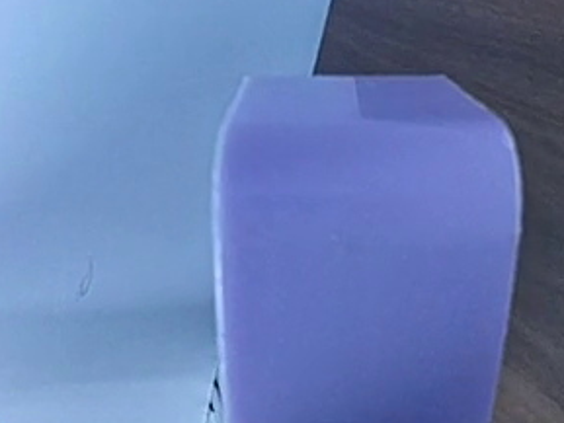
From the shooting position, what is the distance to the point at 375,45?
38.8 cm

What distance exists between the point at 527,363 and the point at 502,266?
0.184 m

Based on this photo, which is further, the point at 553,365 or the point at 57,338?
the point at 57,338

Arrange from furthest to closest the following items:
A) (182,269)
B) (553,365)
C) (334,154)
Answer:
1. (182,269)
2. (553,365)
3. (334,154)

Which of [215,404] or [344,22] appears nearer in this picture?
[344,22]

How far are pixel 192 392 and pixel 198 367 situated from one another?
0.110 feet

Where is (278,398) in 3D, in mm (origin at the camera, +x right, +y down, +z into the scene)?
(-1, 20, 69)

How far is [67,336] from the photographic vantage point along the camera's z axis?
1.951 ft

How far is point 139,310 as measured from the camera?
1.964 feet

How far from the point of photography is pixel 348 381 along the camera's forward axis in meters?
0.068

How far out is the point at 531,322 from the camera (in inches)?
9.01

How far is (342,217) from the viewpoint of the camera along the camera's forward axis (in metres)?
0.062

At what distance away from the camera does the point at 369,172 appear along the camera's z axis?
0.062 meters

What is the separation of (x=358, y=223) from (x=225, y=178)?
1.3 cm

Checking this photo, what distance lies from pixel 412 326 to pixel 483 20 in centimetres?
24.5

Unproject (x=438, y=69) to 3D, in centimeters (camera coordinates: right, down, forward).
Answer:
(7.6, -6.9, 31.3)

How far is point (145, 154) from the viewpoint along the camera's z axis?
0.533m

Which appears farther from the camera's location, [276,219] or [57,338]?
[57,338]

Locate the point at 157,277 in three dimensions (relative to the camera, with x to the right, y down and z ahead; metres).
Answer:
(-0.111, 0.060, 0.585)

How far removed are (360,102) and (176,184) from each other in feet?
1.589

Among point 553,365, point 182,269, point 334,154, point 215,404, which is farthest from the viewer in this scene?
point 215,404

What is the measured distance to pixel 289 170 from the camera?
0.062 meters
